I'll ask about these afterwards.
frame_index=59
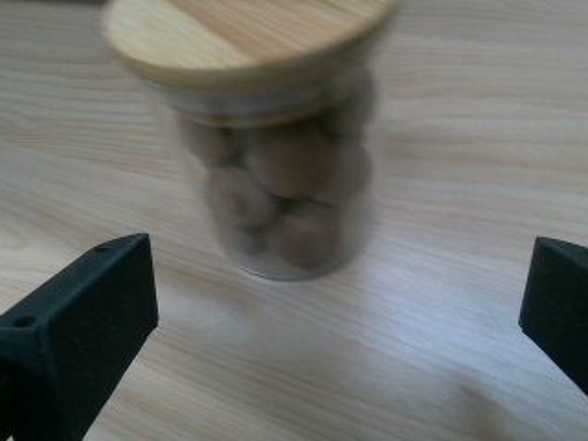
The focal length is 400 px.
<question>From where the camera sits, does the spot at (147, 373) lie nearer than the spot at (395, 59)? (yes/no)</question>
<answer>Yes</answer>
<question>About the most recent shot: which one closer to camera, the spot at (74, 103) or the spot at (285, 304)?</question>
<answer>The spot at (285, 304) is nearer.</answer>
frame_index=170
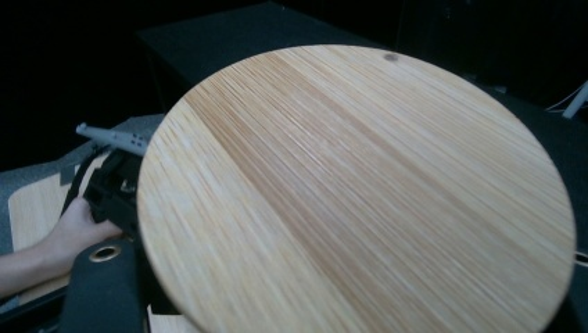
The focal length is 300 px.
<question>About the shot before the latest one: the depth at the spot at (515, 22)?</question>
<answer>24.3 cm or so.</answer>
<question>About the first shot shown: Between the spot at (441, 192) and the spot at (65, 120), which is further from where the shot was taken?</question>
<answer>The spot at (65, 120) is more distant.</answer>
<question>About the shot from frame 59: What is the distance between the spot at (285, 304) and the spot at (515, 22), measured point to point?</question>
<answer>It's about 22.9 cm.</answer>
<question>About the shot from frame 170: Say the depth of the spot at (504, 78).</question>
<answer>It's about 233.0 cm away.</answer>
